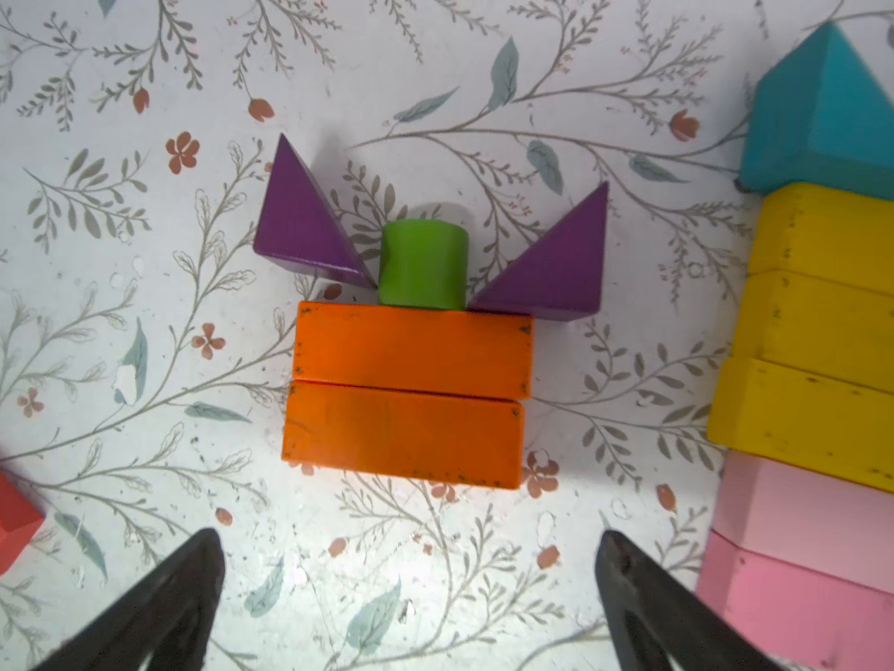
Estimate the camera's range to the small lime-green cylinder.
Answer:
Approximately 14.2 cm.
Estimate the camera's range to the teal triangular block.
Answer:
Approximately 12.0 cm.
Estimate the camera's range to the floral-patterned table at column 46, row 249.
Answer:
Approximately 17.5 cm.
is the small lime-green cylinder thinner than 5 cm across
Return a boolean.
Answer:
True
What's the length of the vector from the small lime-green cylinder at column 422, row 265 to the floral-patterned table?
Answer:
Approximately 17.5 cm.
